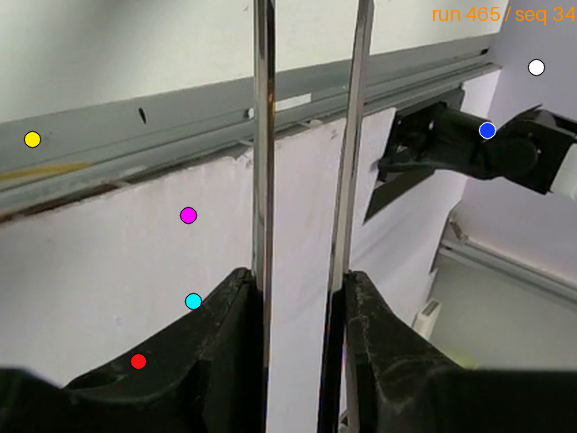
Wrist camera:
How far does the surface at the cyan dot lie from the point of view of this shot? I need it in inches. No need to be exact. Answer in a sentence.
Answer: It's 13 inches away.
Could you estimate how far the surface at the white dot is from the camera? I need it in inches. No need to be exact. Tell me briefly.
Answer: 29 inches, roughly.
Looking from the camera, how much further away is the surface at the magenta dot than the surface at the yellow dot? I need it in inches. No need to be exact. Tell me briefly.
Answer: About 3 inches further away.
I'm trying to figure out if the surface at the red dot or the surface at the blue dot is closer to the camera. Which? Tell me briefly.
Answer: The surface at the red dot.
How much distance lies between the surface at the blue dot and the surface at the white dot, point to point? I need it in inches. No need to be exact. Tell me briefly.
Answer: Around 12 inches, point to point.
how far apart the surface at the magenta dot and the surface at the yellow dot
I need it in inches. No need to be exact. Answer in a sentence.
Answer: I'd say 4 inches.
